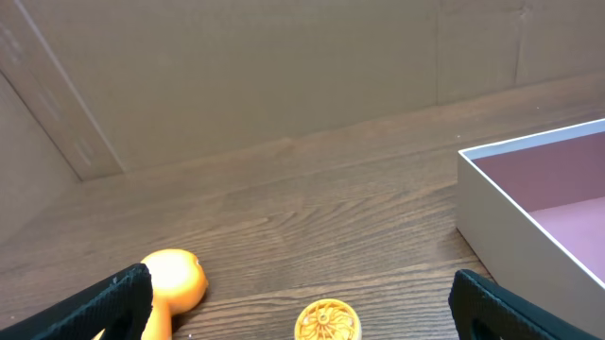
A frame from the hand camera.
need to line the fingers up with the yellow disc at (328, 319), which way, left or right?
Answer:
Right!
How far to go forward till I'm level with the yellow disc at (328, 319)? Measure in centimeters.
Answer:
About 9.1 centimeters along the axis.
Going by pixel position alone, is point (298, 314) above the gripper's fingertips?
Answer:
No.
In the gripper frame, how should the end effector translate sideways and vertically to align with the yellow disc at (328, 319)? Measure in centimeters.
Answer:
The gripper should go 1.9 centimeters to the right and 13.6 centimeters down.
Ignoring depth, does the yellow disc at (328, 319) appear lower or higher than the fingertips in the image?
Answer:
The yellow disc at (328, 319) is lower in the image.
